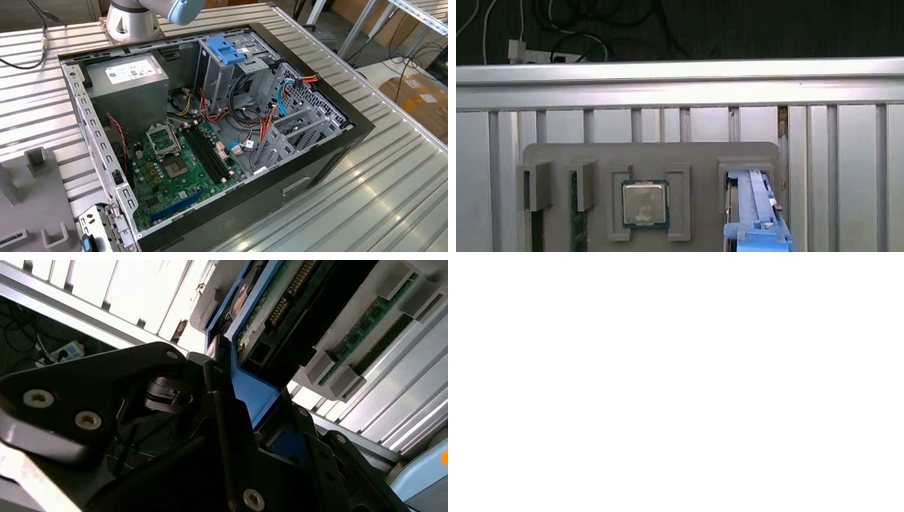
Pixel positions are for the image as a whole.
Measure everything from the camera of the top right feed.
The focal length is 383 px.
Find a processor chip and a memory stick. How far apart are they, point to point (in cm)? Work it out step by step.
Processor chip: pixel (645, 203), depth: about 29.4 cm
Memory stick: pixel (576, 244), depth: about 28.7 cm
Difference in the image plane: about 6.0 cm
Depth difference = 29.4 - 28.7 = 0.7 cm
Straight-line distance = sqrt(difference in the image plane^2 + depth difference^2) = sqrt(6.0^2 + 0.7^2) = 6.0 cm
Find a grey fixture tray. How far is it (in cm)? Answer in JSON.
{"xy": [655, 158], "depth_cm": 30.4}
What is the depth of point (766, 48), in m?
1.135
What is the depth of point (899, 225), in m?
0.312
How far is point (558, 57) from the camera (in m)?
1.128
